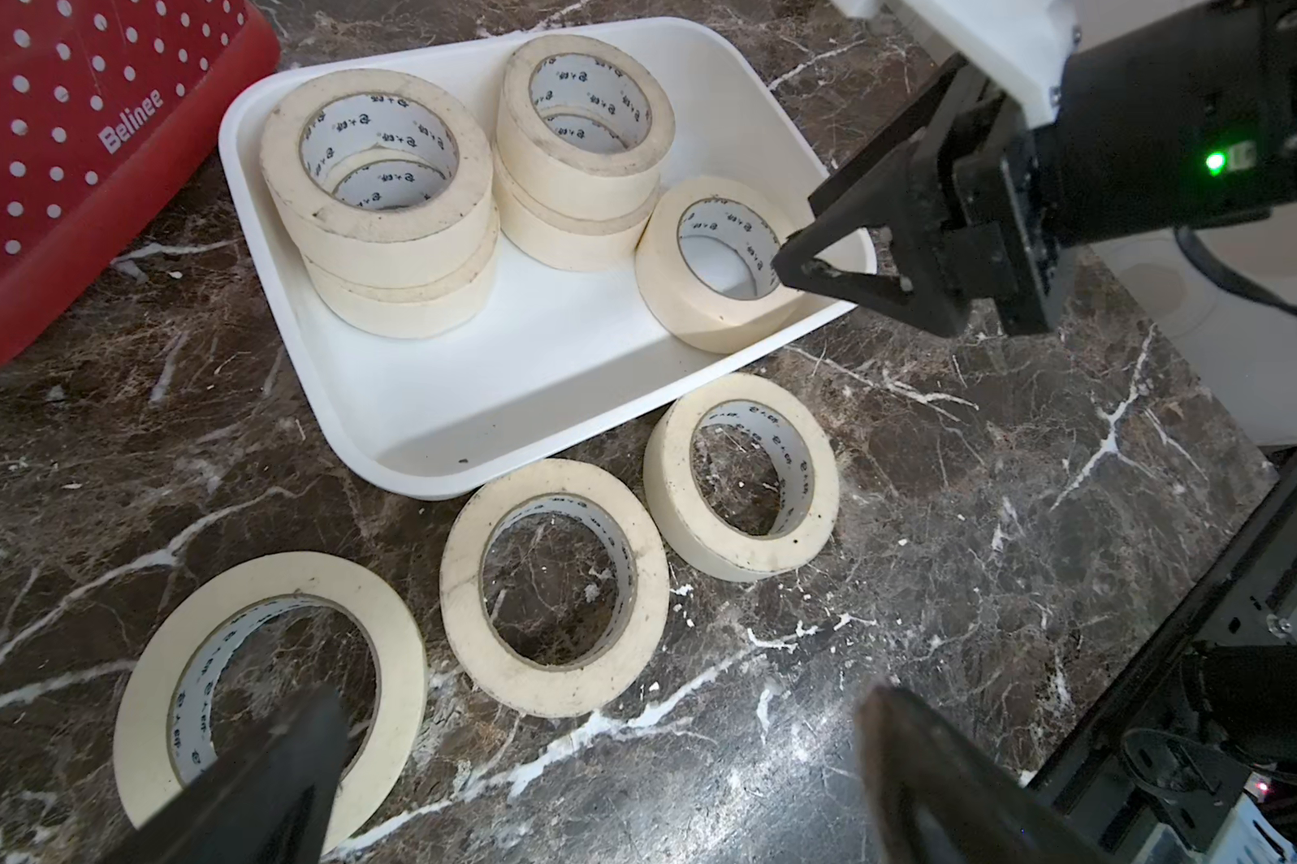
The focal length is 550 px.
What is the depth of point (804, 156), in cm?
38.4
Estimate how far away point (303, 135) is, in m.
0.286
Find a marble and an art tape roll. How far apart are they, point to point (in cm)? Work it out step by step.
Marble: at (46, 494), depth ≈ 26.6 cm
Art tape roll: at (566, 488), depth ≈ 29.0 cm
Difference in the image plane ≈ 25.3 cm
Depth difference = 29.0 − 26.6 = 2.4 cm
Distance = √(difference in the image plane² + depth difference²) = √(25.3² + 2.4²) = 25.4 cm
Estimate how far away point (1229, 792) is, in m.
0.345
